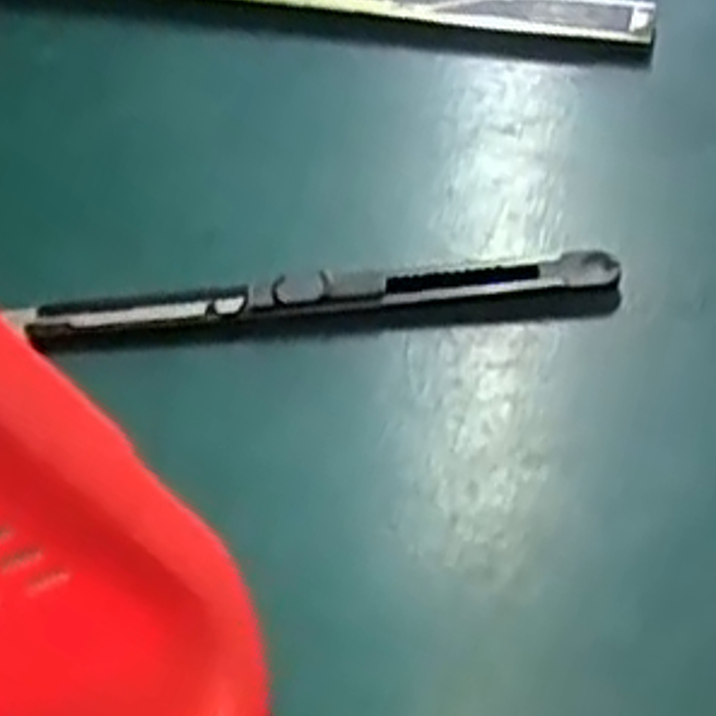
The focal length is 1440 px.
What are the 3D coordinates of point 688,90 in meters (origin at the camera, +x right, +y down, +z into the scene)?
(0.089, -0.072, 0.380)

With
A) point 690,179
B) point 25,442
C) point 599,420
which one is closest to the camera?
point 25,442

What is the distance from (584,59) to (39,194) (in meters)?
0.148

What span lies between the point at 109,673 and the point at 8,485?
0.049 metres

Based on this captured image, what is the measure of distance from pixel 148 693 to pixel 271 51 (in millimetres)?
198

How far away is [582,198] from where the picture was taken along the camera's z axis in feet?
1.171

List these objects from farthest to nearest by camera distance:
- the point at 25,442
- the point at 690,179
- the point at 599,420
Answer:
the point at 690,179 > the point at 599,420 > the point at 25,442

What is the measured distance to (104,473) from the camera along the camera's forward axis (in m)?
0.245

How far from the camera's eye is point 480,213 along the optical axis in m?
0.367

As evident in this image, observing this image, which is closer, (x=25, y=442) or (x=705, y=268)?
(x=25, y=442)

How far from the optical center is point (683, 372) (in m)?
0.327

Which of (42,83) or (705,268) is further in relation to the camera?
(42,83)

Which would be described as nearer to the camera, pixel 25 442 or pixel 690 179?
pixel 25 442

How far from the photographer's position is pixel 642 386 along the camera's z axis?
0.324m

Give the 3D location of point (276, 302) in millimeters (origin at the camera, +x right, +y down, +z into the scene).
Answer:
(-19, -13, 335)

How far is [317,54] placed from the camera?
39.7 centimetres

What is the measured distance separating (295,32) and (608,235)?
4.40 inches

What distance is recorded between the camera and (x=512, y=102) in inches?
15.00

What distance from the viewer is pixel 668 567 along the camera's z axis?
29.7cm

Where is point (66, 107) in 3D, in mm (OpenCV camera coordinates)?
(-78, -67, 393)

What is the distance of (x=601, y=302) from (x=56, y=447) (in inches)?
5.79

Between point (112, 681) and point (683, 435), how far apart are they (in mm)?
132

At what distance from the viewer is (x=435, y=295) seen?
0.336 meters
